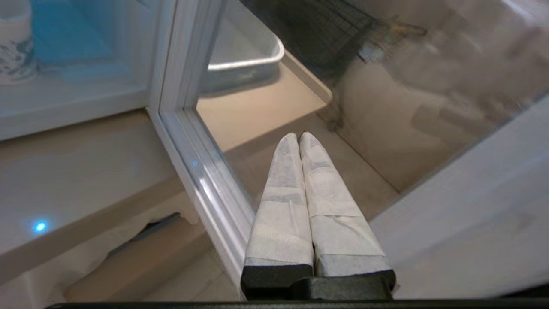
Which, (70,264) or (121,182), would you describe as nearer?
(121,182)

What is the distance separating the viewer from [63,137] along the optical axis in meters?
0.386

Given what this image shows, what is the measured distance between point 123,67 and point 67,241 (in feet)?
0.866

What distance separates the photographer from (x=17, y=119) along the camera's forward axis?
0.332m

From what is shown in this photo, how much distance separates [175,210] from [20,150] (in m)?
0.458

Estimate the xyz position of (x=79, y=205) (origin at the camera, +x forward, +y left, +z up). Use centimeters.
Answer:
(34.4, 24.3, -5.9)

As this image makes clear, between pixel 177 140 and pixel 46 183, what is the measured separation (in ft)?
0.540

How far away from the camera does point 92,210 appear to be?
13.68 inches

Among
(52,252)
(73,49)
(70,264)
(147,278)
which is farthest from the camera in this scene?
(147,278)

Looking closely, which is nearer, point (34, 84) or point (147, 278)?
point (34, 84)

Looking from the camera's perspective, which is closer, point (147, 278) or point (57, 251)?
point (57, 251)

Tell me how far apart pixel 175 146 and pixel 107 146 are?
4.07 inches

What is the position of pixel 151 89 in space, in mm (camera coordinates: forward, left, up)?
(415, 184, 101)

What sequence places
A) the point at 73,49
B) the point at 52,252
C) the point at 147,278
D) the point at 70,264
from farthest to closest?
1. the point at 147,278
2. the point at 70,264
3. the point at 73,49
4. the point at 52,252

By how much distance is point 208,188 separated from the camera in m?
0.349

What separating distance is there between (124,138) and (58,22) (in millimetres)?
216

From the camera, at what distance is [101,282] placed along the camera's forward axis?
0.712 metres

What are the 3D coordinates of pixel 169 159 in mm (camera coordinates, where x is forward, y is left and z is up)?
(441, 167, -3)

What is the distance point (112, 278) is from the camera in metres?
0.728

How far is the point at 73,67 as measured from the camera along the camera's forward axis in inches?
15.92

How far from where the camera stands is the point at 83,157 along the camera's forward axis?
382mm

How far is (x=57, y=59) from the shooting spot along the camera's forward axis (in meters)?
0.400

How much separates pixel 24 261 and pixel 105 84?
0.249 m
